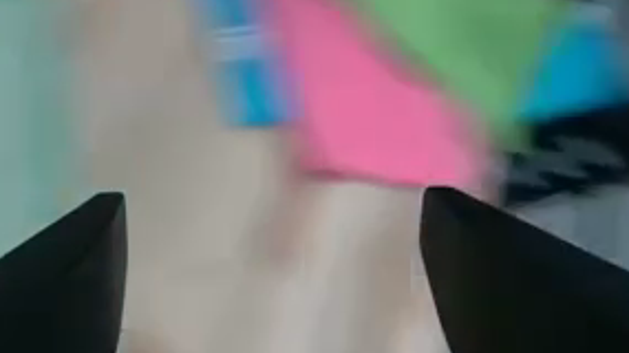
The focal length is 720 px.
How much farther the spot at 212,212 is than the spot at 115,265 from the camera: 302mm.
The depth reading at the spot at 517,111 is 624mm.
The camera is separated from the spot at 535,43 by 631mm.
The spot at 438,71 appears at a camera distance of 577mm.
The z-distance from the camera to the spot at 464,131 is 587mm.
